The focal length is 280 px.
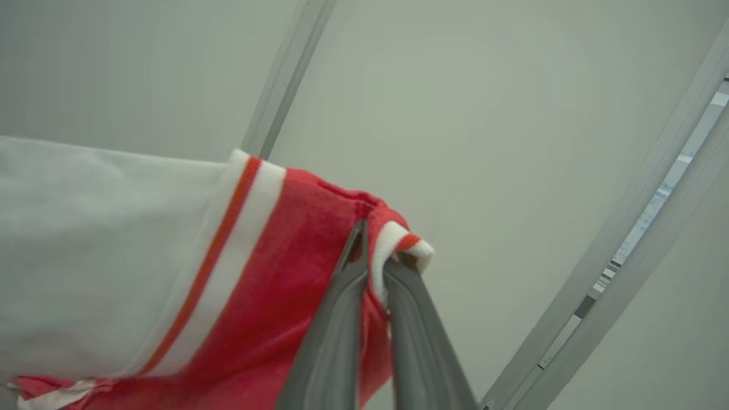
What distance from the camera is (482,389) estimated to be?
1.610 feet

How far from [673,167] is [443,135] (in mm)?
300

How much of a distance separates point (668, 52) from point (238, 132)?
2.321 ft

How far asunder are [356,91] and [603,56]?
381mm

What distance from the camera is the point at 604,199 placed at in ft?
1.260

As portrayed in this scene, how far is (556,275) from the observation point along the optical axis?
0.409 metres

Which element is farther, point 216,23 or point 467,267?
point 216,23

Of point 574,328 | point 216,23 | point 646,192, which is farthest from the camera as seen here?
point 216,23

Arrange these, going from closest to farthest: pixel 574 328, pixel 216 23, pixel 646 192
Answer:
pixel 646 192 < pixel 574 328 < pixel 216 23

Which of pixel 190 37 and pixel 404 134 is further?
pixel 190 37

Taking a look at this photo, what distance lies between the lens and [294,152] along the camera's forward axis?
1.895 ft

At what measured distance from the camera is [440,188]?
0.470m

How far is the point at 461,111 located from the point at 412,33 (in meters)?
0.169

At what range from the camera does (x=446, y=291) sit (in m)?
0.472

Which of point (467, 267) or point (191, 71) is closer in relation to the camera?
point (467, 267)

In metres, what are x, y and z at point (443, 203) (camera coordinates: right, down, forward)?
(0.133, -0.001, 0.468)

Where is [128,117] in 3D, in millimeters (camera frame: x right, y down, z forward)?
(-505, -187, 588)

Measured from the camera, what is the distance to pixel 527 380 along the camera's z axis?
45.5cm

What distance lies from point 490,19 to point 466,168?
24.1 cm

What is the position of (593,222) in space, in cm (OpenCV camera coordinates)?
(32.2, 2.7, 38.8)

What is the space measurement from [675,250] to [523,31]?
14.41 inches

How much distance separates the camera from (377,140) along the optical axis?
0.512 meters

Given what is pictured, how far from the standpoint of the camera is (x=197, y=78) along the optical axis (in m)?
0.569
